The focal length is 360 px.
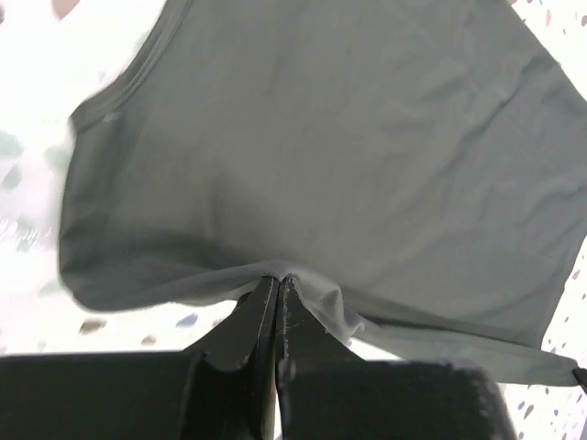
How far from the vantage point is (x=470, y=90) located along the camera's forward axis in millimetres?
356

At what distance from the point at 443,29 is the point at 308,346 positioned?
351 mm

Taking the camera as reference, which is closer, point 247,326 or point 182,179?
point 247,326

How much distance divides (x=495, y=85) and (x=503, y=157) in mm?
78

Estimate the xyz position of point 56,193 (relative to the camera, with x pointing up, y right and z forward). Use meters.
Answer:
(0.018, -0.147, 0.213)

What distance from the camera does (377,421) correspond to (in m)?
0.030

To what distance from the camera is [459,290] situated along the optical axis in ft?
1.299

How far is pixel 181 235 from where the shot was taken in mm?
251

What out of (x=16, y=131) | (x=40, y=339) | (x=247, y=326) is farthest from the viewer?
(x=40, y=339)

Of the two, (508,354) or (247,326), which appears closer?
(247,326)

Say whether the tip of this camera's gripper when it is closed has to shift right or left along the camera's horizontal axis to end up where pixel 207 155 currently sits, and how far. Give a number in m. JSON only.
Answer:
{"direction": "left", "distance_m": 0.056}

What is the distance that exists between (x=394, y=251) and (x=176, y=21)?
0.259 m

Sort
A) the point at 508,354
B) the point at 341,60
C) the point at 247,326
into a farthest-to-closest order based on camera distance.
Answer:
the point at 508,354, the point at 341,60, the point at 247,326

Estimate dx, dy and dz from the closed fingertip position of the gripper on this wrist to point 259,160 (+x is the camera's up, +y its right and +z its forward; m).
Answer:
(0.071, -0.022, 0.120)

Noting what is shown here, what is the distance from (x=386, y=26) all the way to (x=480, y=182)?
19.3 cm

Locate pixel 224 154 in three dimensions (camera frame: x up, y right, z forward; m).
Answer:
(0.049, -0.054, 0.255)

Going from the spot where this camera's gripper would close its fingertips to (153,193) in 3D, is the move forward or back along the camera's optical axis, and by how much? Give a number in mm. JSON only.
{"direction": "forward", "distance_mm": 90}

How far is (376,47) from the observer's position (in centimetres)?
29.9

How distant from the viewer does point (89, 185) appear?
22.0 cm

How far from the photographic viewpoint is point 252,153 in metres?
0.265

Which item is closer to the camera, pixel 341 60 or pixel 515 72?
pixel 341 60

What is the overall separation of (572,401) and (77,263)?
28.35 inches

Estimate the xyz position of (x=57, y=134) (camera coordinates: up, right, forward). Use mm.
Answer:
(52, -143, 209)

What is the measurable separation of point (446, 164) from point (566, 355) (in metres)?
0.401

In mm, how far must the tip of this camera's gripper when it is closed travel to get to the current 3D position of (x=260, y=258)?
135

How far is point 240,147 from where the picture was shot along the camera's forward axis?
26.0 cm

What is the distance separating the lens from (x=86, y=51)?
0.209 metres
